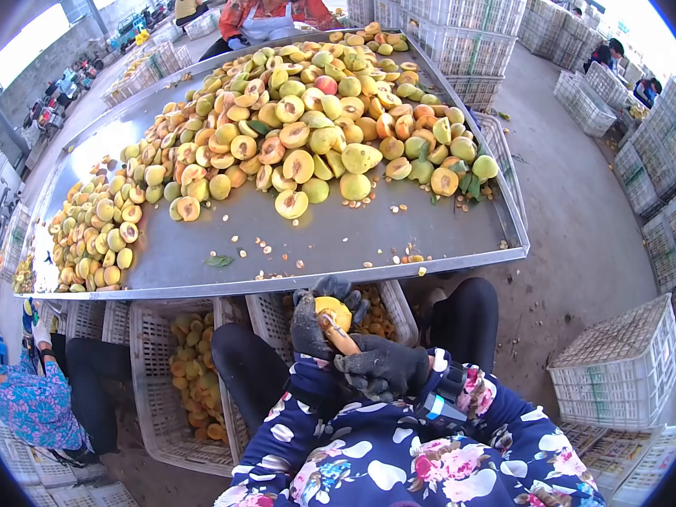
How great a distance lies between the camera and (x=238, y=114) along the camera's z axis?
1.771 feet

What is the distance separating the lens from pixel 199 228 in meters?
0.556

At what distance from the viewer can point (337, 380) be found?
343mm

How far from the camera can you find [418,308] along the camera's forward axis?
82.5 centimetres

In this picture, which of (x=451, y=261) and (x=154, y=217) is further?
(x=154, y=217)

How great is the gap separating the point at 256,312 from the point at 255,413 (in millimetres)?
278

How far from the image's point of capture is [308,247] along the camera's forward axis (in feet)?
1.691

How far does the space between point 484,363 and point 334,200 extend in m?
0.443

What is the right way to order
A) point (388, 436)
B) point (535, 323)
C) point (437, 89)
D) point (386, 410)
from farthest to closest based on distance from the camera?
1. point (535, 323)
2. point (437, 89)
3. point (386, 410)
4. point (388, 436)

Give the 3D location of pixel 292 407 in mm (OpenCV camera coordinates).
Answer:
(-61, 208, 304)

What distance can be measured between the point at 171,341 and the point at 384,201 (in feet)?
2.779

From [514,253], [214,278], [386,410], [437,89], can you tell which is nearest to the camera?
[386,410]

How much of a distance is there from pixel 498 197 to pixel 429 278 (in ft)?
1.392

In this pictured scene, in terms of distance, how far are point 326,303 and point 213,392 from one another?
568 mm

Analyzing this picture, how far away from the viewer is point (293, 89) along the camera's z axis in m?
0.540

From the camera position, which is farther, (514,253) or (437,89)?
(437,89)

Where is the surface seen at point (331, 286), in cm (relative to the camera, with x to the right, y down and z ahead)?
(-0.9, 4.6, 35.9)

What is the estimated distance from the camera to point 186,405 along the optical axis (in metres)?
0.698

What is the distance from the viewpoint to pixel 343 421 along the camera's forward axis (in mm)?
368

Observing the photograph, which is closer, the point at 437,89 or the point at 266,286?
the point at 266,286

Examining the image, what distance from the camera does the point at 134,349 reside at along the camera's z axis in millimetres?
568

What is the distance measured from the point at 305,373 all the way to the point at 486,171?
0.519 m

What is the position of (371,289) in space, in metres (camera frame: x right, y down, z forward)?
(0.104, 0.111, 0.795)
